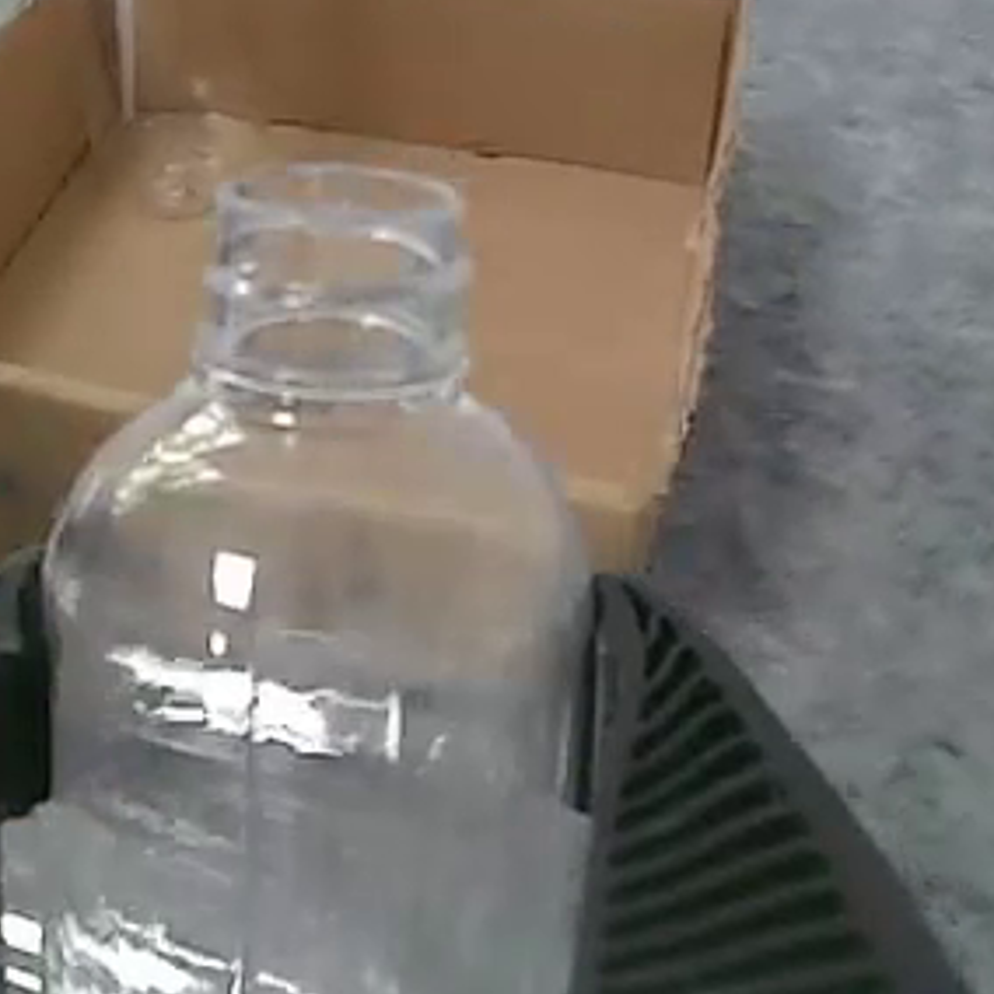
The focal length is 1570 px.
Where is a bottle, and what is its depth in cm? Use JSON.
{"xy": [309, 834], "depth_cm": 12.0}
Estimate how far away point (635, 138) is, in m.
0.37
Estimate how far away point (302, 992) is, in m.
0.12
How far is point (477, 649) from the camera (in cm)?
12.0
